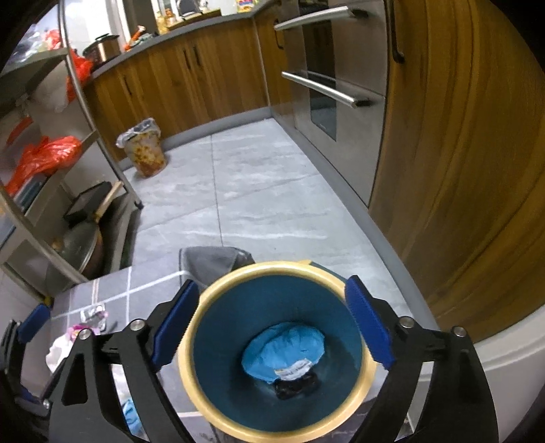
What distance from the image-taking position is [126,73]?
0.774m

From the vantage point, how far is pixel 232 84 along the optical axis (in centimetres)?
108.2

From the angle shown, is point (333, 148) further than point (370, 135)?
Yes

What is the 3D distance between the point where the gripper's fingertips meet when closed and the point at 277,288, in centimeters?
20.8

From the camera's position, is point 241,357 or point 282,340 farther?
point 282,340

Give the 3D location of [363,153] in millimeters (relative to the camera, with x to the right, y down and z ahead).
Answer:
(228, -182, 476)

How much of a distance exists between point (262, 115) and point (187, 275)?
50.22 inches

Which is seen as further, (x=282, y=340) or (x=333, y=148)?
(x=333, y=148)

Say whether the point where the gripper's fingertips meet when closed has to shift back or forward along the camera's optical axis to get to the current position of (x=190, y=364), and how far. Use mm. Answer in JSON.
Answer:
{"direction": "forward", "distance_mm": 91}

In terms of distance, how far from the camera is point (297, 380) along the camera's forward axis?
32.5 cm

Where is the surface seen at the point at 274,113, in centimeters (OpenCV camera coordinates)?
(0.6, -72.3, 122.2)

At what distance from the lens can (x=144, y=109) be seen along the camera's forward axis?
100.0 cm

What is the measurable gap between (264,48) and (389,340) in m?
1.322

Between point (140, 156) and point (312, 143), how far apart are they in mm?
922

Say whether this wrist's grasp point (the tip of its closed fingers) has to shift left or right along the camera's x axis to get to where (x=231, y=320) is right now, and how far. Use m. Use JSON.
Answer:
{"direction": "left", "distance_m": 0.075}

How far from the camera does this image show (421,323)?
1.268ft

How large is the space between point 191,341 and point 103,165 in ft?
4.702

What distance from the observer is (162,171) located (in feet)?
3.601

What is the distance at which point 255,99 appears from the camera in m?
1.201

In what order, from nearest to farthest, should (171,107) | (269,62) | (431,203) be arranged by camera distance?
(431,203)
(269,62)
(171,107)

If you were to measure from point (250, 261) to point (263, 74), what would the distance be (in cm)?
118.8

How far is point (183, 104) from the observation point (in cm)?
107.6

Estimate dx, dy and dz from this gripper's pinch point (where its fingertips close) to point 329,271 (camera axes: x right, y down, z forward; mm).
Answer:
(77, 27, 151)

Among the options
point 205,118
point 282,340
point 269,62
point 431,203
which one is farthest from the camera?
point 205,118

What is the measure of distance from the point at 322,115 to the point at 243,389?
782 millimetres

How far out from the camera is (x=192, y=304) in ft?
0.313

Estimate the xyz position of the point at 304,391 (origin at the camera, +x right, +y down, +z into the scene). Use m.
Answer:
(0.064, 0.345, 0.334)
